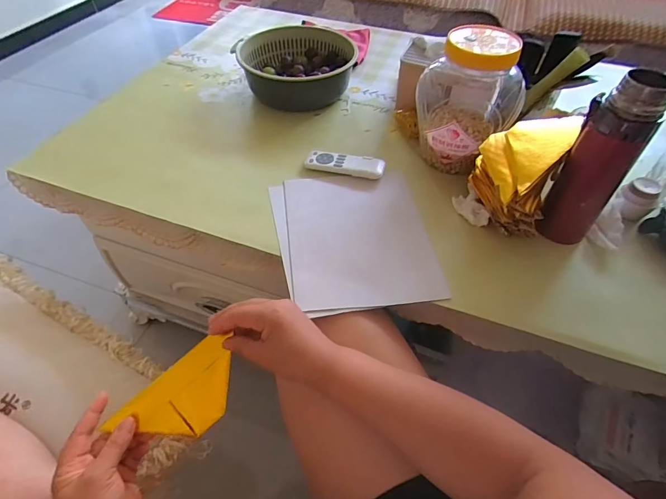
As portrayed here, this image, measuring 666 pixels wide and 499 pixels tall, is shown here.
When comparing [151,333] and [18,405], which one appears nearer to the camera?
[18,405]

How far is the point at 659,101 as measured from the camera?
394 millimetres

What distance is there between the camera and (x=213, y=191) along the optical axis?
605mm

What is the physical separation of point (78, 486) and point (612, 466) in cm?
76.3

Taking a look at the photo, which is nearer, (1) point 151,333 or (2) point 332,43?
(2) point 332,43

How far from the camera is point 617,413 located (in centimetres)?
69.3

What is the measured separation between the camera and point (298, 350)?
1.263 ft

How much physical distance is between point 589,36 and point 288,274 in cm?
137.1

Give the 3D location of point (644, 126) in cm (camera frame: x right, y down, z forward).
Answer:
(32.9, -13.0, 41.5)

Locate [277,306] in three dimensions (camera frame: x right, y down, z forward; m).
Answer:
(-0.056, 0.057, 0.397)

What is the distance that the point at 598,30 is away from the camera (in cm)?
125.1

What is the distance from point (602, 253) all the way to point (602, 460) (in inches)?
14.84

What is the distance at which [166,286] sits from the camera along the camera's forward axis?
2.641 feet

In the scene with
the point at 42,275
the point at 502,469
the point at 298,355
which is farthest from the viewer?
the point at 42,275

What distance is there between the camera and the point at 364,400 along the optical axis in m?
0.374

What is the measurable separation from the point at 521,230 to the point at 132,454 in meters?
0.548

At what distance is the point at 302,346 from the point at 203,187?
1.123 ft

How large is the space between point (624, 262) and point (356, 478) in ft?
1.436

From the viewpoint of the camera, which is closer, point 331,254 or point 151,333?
point 331,254

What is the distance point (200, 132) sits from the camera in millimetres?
698

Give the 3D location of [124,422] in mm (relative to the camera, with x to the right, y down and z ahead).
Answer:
(-222, 185, 418)

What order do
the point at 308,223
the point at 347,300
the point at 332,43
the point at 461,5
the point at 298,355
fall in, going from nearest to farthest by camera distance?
the point at 298,355, the point at 347,300, the point at 308,223, the point at 332,43, the point at 461,5

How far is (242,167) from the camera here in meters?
0.644
